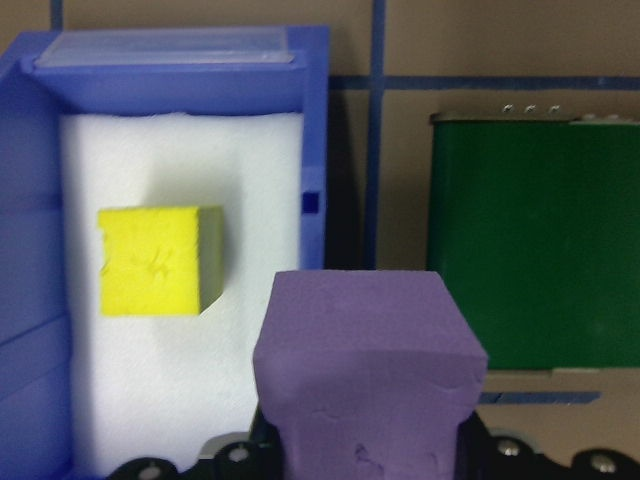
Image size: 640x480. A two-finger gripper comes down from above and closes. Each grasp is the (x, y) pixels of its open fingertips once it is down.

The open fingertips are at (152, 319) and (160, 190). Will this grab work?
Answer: Yes

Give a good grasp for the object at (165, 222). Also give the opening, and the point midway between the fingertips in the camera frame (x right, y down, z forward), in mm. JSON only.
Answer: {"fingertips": [[156, 186], [180, 323]], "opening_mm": 89, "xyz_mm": [-100, 10, 296]}

